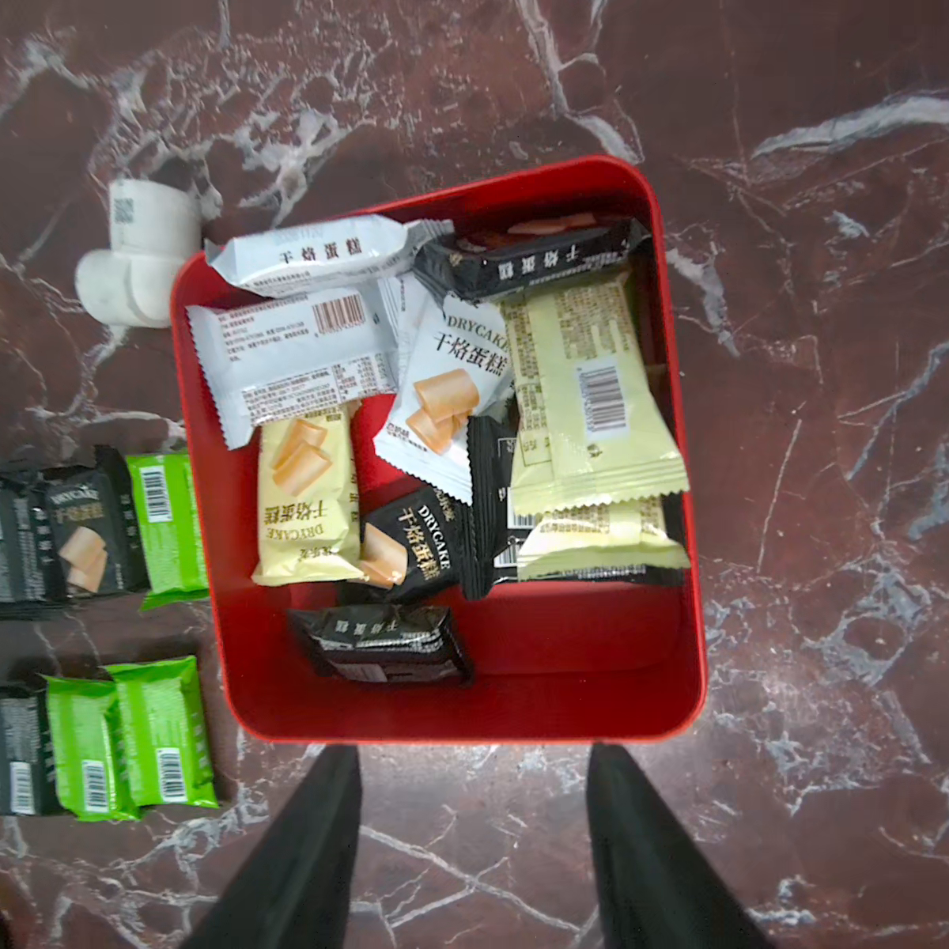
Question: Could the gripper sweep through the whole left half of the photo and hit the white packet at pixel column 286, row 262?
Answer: yes

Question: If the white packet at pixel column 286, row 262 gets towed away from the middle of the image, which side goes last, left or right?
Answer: right

